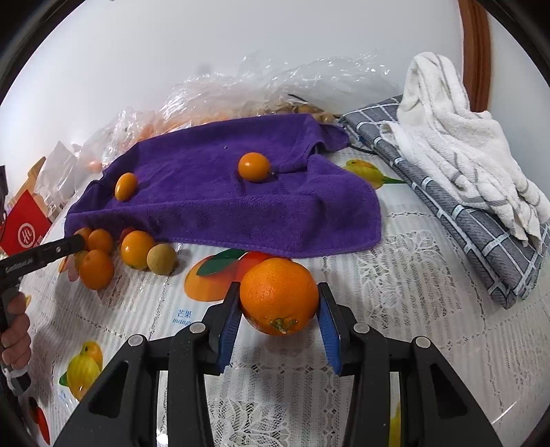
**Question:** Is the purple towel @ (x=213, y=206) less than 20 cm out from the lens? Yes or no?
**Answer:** Yes.

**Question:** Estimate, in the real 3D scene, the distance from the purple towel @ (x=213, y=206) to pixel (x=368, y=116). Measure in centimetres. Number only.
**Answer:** 24.8

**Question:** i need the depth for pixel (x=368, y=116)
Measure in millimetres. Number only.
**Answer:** 247

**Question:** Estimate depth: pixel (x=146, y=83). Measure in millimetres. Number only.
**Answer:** 335

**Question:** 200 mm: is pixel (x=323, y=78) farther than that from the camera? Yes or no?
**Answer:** Yes.

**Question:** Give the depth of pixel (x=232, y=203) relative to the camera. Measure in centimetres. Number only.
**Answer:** 14.6

